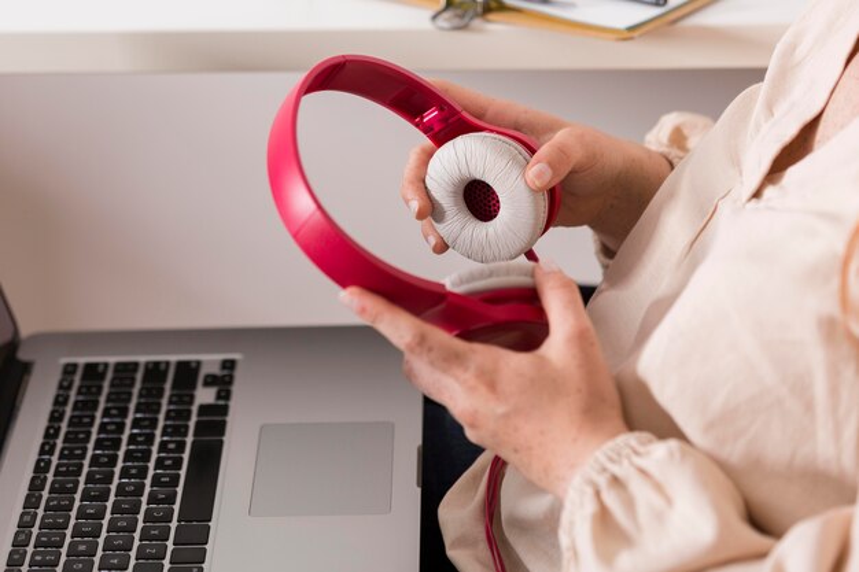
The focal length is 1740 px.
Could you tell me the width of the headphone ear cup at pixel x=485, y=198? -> Approx. 0.067 metres.
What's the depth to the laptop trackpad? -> Approx. 1.001 metres.
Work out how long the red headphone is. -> Approx. 0.160 metres.
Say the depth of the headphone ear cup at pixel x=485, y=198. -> Approx. 0.886 metres.
